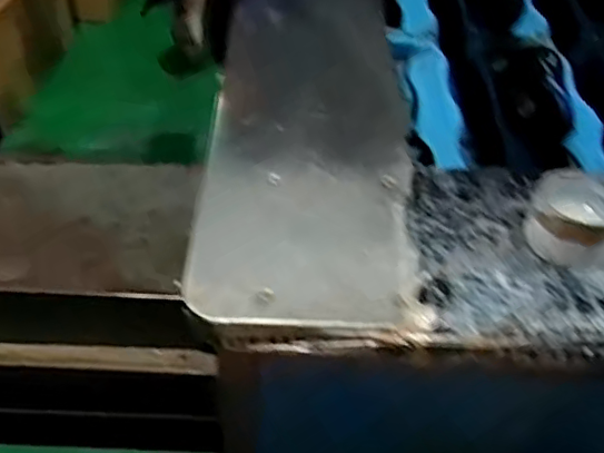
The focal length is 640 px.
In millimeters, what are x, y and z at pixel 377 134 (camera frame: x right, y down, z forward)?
(83, -102, 711)

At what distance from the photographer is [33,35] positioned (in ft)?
5.136

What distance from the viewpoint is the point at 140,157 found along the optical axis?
1455 mm

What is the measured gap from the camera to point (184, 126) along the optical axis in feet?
4.898

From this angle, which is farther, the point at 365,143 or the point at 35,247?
the point at 35,247

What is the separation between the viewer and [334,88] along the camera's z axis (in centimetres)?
78.2

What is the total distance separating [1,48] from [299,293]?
121.3 cm

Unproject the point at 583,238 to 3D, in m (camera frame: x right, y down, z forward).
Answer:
(0.236, 0.010, 0.545)

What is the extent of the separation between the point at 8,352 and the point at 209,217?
53.9 centimetres

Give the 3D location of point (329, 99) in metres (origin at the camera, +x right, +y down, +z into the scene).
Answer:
(0.033, -0.150, 0.766)

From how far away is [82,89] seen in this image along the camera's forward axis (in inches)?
63.79

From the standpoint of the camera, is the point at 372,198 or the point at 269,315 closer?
the point at 269,315

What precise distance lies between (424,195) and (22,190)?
65.1cm

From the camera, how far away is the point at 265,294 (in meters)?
0.576

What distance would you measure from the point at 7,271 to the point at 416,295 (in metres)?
0.602

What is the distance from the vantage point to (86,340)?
95.4cm

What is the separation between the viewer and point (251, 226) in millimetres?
625

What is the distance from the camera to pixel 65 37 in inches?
67.01

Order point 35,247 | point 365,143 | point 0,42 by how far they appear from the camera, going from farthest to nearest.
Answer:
point 0,42
point 35,247
point 365,143

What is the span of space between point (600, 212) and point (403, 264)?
0.585ft

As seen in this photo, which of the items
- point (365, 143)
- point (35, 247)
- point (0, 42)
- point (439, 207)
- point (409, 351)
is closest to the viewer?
point (409, 351)

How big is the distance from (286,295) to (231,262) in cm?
6.2
